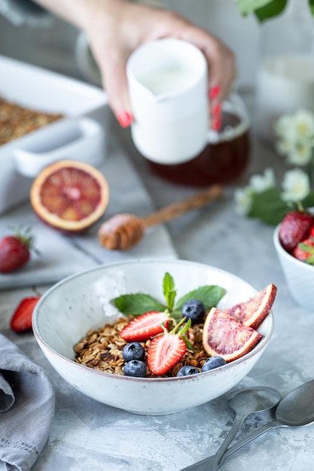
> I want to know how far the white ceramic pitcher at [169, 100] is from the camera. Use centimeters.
Around 81.2cm.
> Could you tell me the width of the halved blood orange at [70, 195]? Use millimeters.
About 69mm.
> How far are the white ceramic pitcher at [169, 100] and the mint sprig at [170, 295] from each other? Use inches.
My estimate is 6.6in.
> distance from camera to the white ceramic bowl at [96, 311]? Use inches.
Its depth is about 29.7in.
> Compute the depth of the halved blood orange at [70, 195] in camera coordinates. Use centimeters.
91.2cm, roughly.
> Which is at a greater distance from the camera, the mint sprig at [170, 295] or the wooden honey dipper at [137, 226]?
The wooden honey dipper sits farther back.
